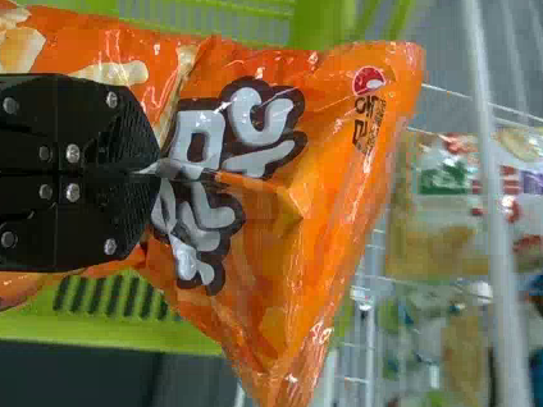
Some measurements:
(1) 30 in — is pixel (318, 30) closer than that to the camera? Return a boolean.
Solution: True
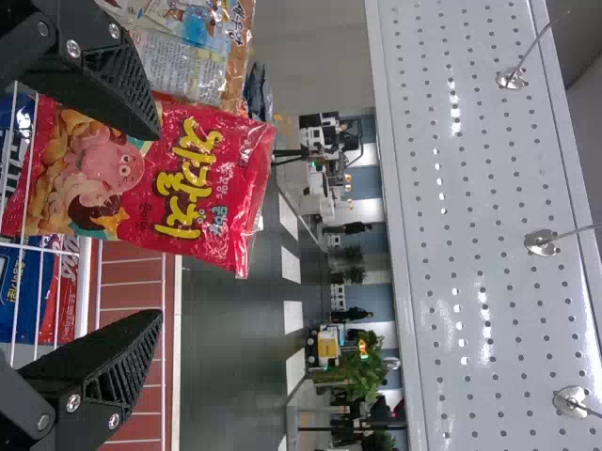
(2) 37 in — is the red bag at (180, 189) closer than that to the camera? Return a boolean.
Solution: True
